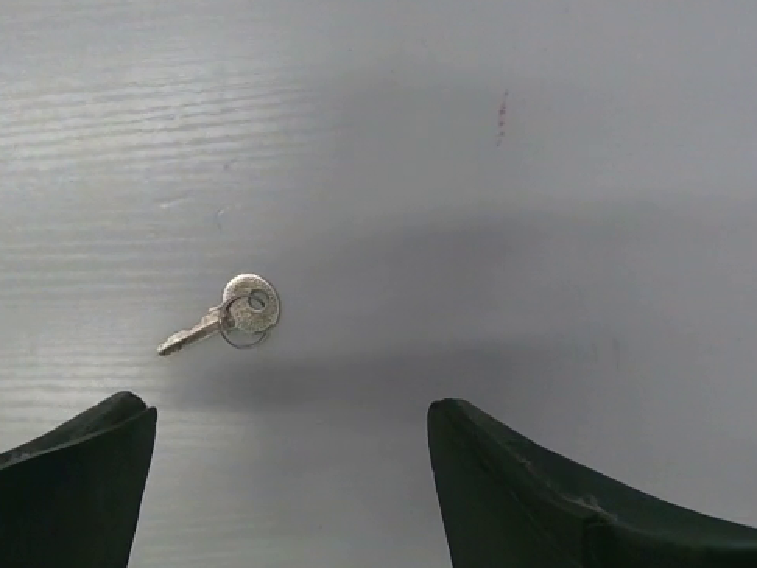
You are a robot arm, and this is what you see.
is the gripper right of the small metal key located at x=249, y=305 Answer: yes
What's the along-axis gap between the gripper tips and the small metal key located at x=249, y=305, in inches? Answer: roughly 2.1 inches
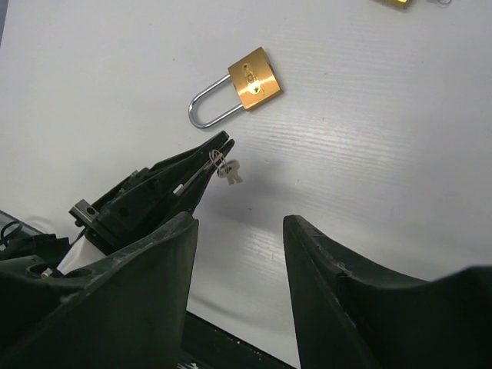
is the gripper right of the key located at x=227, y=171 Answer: yes
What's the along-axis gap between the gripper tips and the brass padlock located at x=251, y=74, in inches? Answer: roughly 8.6 inches
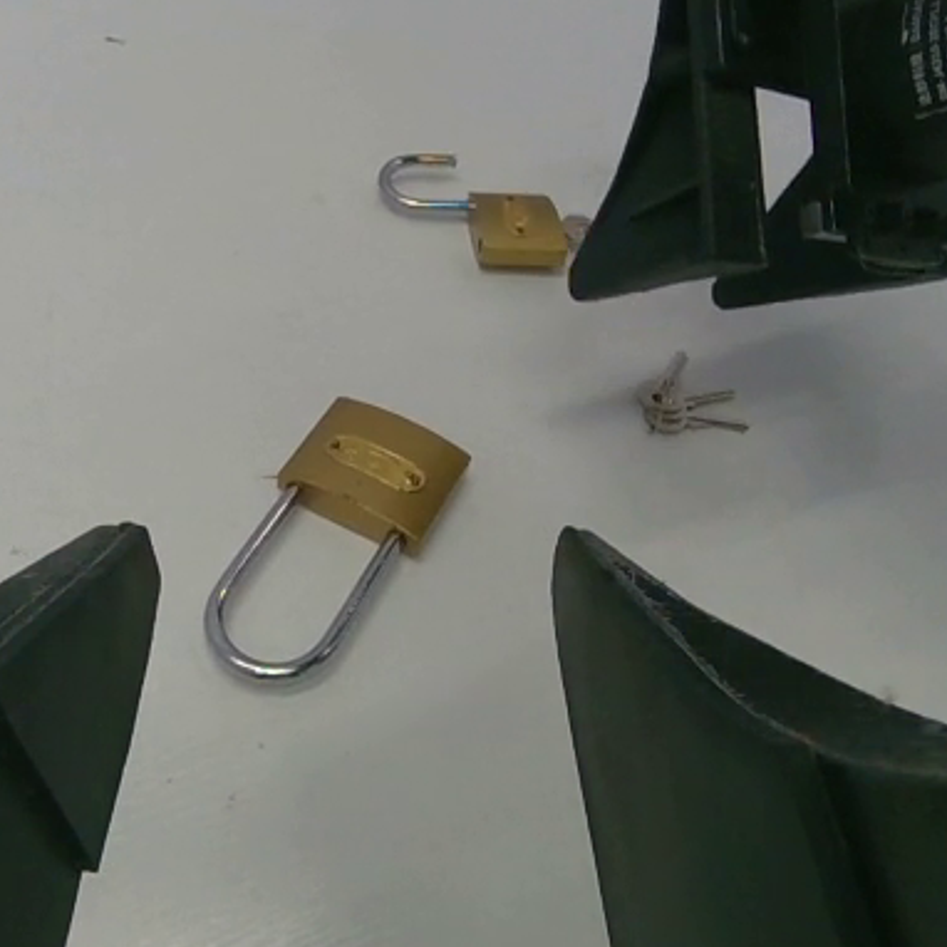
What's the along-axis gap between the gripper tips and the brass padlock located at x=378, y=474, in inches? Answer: roughly 4.9 inches
